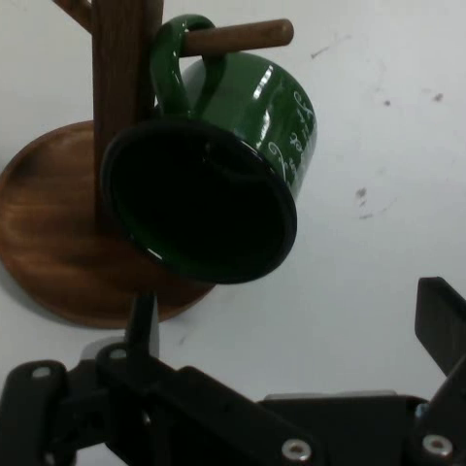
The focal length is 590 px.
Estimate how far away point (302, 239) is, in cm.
38.4
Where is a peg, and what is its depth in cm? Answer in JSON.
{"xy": [237, 36], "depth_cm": 22.0}
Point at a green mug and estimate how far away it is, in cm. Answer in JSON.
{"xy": [208, 193], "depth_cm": 31.3}
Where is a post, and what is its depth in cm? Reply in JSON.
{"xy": [125, 77], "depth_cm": 23.5}
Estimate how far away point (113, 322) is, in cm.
31.9
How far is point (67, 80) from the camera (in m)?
0.430
